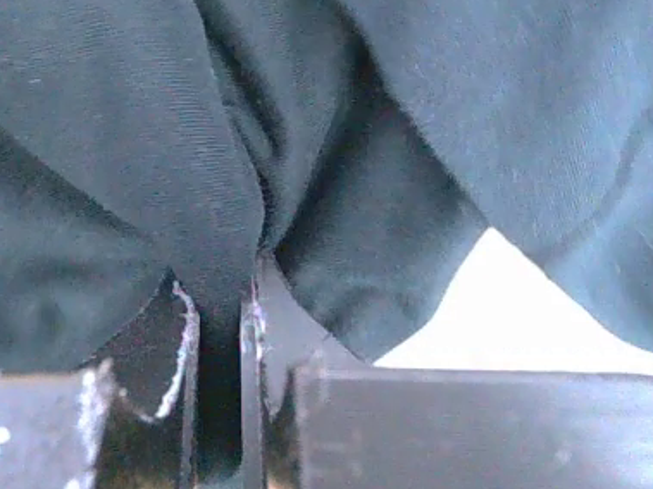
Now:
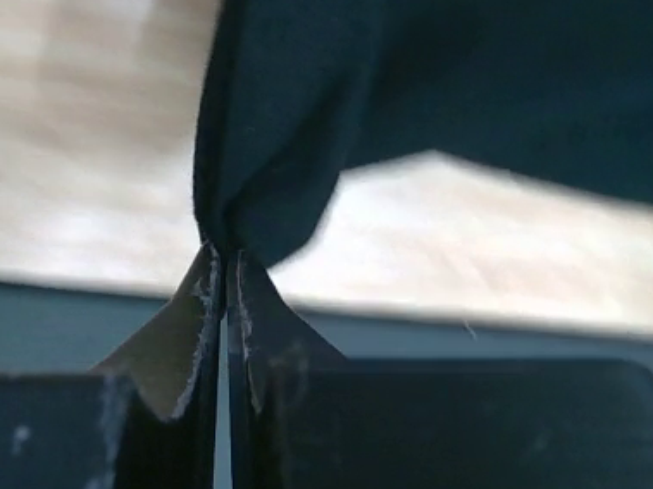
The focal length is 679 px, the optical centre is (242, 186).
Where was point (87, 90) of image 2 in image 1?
out of view
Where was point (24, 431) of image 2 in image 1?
on the gripper
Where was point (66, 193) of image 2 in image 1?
out of view
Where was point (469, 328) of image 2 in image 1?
out of view
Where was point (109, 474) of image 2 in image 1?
on the gripper
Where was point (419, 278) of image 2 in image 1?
out of view
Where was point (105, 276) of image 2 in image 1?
out of view
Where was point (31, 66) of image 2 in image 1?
out of view
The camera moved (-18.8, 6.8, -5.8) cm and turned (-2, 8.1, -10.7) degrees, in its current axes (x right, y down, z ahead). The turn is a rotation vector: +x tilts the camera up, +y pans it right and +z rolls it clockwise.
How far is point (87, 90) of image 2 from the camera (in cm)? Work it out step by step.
Match in image 1: out of view, so can't triangulate
Estimated depth: about 19.0 cm
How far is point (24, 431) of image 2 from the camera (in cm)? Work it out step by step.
Match in image 1: it moves with the camera, so can't triangulate
Estimated depth: about 3.2 cm
